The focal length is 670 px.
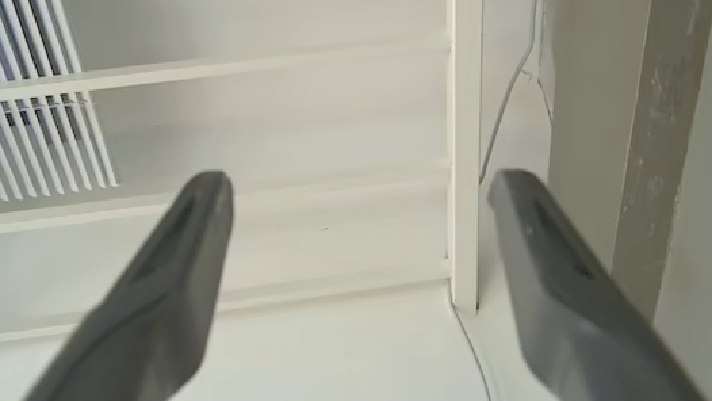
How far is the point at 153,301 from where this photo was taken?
8.5 cm

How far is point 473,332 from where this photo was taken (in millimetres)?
1101

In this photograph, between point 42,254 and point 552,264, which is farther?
point 42,254

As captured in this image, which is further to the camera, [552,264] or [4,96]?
[4,96]

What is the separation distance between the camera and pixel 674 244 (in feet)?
2.88

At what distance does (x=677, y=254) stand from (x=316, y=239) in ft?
1.78

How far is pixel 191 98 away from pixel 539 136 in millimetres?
599

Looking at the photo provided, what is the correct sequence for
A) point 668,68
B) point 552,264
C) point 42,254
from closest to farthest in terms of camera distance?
point 552,264 < point 668,68 < point 42,254

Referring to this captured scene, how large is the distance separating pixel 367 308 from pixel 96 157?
1.613 feet

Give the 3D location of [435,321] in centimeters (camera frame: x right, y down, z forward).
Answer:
(12.9, 19.6, 110.3)

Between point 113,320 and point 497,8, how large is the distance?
1058mm

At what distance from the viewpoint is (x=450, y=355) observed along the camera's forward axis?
3.590ft

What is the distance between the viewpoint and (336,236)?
3.678 ft

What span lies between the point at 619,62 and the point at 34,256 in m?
0.93

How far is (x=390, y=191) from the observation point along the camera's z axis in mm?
1140

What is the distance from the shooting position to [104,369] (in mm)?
75

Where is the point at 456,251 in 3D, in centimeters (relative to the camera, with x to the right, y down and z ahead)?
(15.7, 7.8, 104.2)

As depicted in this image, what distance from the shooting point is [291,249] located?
111.2 centimetres

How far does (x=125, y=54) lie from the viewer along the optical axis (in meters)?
1.06

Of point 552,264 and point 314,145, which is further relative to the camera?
point 314,145

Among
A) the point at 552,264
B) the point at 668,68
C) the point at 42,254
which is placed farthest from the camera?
the point at 42,254

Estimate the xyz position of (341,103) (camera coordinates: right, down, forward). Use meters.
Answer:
(-0.024, -0.167, 1.136)

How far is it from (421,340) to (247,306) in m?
0.29
